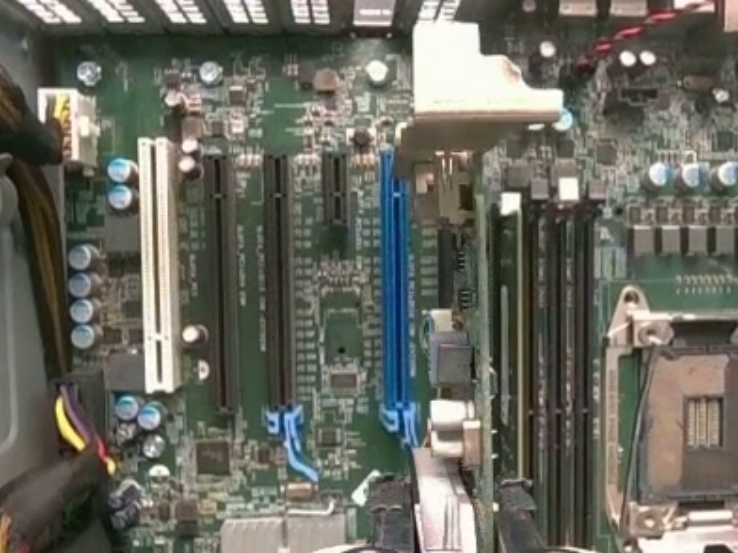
the spot at pixel (260, 491) camera distance - 269 millimeters
the spot at pixel (44, 296) depth - 254 millimeters
distance from camera to the spot at pixel (727, 15) - 240 millimeters
the spot at pixel (332, 222) depth (from camera) - 257 millimeters
the spot at pixel (151, 19) observed depth - 248 millimeters
the spot at pixel (332, 222) / the spot at pixel (590, 134) distance - 100 millimeters
camera-to-spot at pixel (106, 335) distance - 265 millimeters
